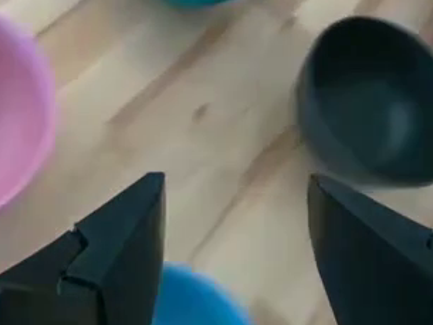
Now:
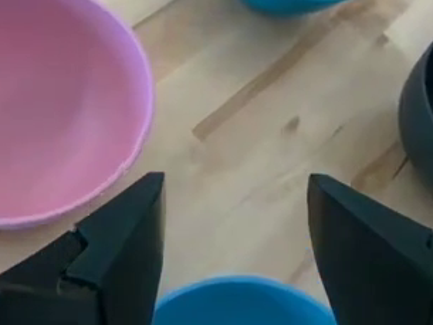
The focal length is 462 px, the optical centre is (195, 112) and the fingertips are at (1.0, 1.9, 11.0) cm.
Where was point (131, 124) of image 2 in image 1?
[38, 131]
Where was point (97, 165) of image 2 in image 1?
[10, 171]
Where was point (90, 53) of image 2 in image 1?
[0, 63]
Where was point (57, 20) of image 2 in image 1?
out of view
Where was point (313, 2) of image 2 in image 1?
out of view
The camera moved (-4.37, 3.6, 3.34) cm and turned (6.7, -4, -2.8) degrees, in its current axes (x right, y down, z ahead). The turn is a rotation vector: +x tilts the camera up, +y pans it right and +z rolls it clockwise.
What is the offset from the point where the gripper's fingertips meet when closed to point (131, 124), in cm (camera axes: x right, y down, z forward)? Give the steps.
Same point in image 1: (38, 131)
Lens distortion: small
With the camera's turn undone = (38, 131) rotated by (-6.7, 4, 2.8) degrees = (70, 178)
Shift in x = 70 - 131 = -61 px
Pixels from centre = 70 - 195 = -125 px
Depth = (focal length · move right - pixels from centre · move ahead) / shift = (462 · (-4.37) - (-125) · 3.34) / (-61) = (-2018.94 - (-417.5)) / (-61) = -1601.44 / (-61) = 26.3 cm
Right of the camera = (x - centre x) · depth / focal length = (131 - 195) · 26.3 / 462 = -3.6 cm
Down from the camera = (y - centre y) · depth / focal length = (124 - 112) · 26.3 / 462 = 0.7 cm
From the fingertips = (right, down, depth) - fingertips = (-3.6, 0.7, 26.3) - (1.0, 1.9, 11.0) = (-4.6, -1.2, 15.3) cm
If I closed now, would that point be between the fingertips? no
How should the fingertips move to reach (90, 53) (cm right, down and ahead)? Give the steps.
Same point in image 1: (0, 63)
Lens distortion: small
With the camera's turn undone = (0, 63) rotated by (-6.7, 4, 2.8) degrees = (39, 109)
Shift in y = 109 - 53 = 56 px
Pixels from centre = 109 - 112 = -3 px
Depth = (focal length · move down - pixels from centre · move ahead) / shift = (462 · 3.6 - (-3) · 3.34) / 56 = (1663.2 - (-10.02)) / 56 = 1673.22 / 56 = 29.9 cm
Right of the camera = (x - centre x) · depth / focal length = (90 - 195) · 29.9 / 462 = -6.8 cm
Down from the camera = (y - centre y) · depth / focal length = (53 - 112) · 29.9 / 462 = -3.8 cm
From the fingertips = (right, down, depth) - fingertips = (-6.8, -3.8, 29.9) - (1.0, 1.9, 11.0) = (-7.8, -5.7, 18.9) cm
If I closed now, would that point be between the fingertips? no
